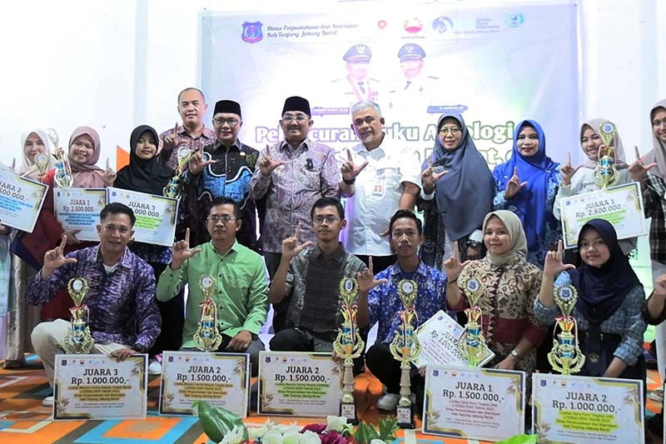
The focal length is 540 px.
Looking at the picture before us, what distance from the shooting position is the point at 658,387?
3.19m

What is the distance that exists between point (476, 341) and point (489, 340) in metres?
0.36

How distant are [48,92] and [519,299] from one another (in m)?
4.50

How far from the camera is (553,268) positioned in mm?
2461

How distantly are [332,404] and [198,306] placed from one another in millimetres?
963

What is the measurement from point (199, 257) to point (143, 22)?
3334mm

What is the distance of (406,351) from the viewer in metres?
2.52

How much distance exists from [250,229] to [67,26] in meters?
3.12

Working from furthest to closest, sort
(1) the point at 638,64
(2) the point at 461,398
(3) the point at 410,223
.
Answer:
(1) the point at 638,64, (3) the point at 410,223, (2) the point at 461,398

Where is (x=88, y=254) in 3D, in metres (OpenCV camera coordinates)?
(-1.32, 0.18, 2.95)

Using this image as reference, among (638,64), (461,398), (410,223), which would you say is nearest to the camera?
(461,398)

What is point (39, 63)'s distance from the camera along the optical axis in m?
4.90

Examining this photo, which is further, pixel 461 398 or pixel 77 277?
pixel 77 277

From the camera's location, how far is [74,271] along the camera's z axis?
9.61 feet

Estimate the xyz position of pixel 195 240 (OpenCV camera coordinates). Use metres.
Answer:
(-0.89, 0.12, 3.51)

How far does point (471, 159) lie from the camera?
3.46 metres

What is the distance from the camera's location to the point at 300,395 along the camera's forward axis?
8.34 ft

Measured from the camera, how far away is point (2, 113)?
4559 mm

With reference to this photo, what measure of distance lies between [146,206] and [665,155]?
2958 millimetres

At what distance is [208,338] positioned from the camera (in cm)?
259

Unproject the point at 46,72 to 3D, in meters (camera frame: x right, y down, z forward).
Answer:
(-2.62, -1.37, 4.96)

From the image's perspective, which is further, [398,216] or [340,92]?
[340,92]

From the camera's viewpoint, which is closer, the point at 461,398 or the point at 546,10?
the point at 461,398
